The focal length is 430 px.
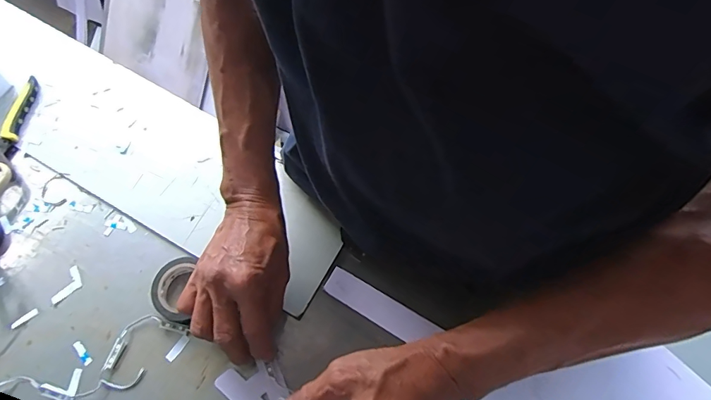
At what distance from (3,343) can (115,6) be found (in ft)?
4.45

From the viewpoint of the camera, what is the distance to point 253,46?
35.7cm

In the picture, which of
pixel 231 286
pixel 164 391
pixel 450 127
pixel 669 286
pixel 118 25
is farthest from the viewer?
pixel 118 25

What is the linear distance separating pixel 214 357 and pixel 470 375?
22.5 centimetres

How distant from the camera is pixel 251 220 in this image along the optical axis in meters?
0.37

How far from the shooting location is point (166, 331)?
402 mm

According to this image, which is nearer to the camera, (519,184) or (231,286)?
(519,184)

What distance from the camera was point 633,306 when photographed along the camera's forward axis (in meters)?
0.29

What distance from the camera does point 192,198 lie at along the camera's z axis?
46.7 cm

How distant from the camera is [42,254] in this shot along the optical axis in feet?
1.39

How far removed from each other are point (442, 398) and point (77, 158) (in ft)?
1.51

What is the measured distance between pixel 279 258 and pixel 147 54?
4.307 ft

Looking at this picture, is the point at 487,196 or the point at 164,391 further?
the point at 164,391

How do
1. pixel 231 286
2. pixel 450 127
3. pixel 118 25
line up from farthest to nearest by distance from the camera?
1. pixel 118 25
2. pixel 231 286
3. pixel 450 127

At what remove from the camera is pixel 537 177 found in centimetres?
26.2

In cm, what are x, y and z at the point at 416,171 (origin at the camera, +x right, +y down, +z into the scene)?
(3.6, -1.8, 27.3)

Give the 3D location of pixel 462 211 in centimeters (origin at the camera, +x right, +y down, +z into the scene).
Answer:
(6.5, 0.6, 28.4)

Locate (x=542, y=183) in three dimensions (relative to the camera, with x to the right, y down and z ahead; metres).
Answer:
(0.104, -0.010, 0.264)

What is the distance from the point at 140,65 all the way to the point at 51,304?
125.4cm

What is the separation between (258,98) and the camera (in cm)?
37.3

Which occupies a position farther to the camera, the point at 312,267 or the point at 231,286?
the point at 312,267

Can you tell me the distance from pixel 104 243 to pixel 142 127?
153mm

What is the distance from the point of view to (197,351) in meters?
0.40
